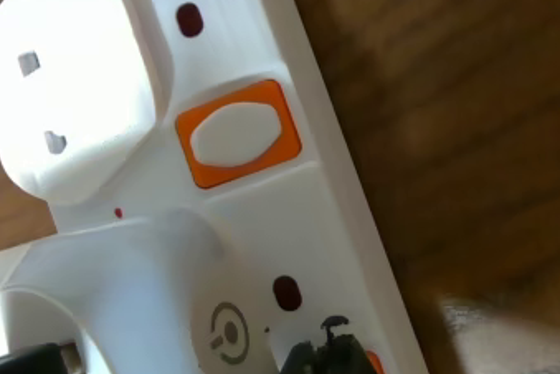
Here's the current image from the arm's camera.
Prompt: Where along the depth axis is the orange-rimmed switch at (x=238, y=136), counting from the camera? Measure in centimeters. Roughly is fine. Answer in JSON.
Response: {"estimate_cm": 10}

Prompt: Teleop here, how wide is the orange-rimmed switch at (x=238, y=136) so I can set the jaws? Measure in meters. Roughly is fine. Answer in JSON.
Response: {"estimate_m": 0.02}

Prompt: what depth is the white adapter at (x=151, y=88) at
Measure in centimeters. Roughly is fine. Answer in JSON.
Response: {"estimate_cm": 10}

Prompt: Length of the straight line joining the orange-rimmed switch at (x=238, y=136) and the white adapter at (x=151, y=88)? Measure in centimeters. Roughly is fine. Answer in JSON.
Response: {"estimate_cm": 2}

